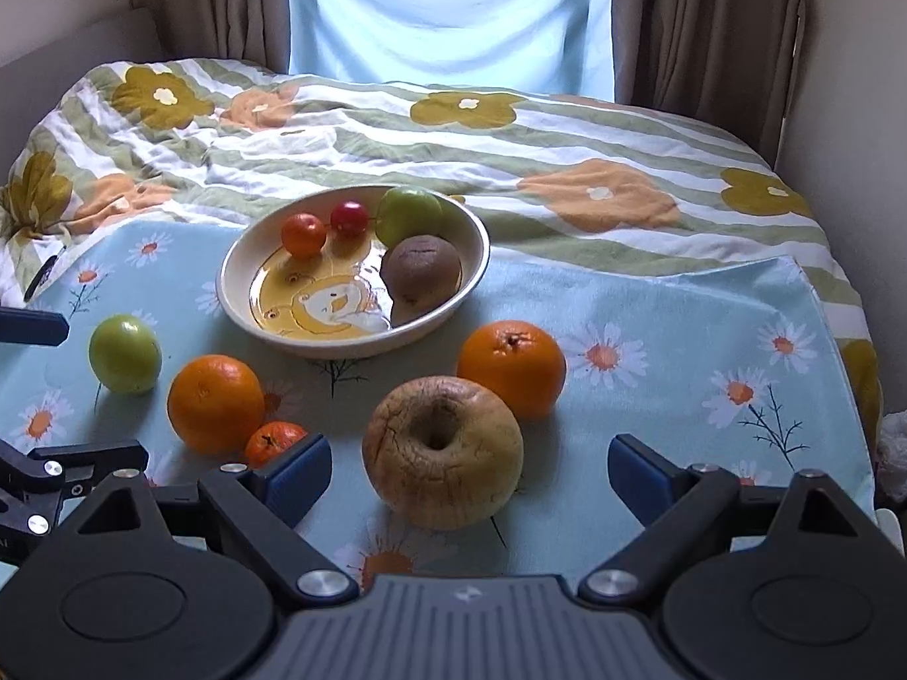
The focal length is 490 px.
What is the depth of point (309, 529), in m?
0.23
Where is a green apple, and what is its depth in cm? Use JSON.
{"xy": [125, 354], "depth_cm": 26.0}
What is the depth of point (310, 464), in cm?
11.3
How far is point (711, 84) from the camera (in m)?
1.19
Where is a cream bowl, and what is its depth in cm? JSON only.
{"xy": [230, 308], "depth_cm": 29.4}
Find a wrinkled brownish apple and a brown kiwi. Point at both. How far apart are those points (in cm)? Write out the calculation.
Wrinkled brownish apple: at (442, 450), depth ≈ 20.4 cm
Brown kiwi: at (423, 269), depth ≈ 31.9 cm
Gap across the image ≈ 9.1 cm
Depth gap = 31.9 - 20.4 = 11.5 cm
Distance = sqrt(gap across the image^2 + depth gap^2) = sqrt(9.1^2 + 11.5^2) = 14.7 cm
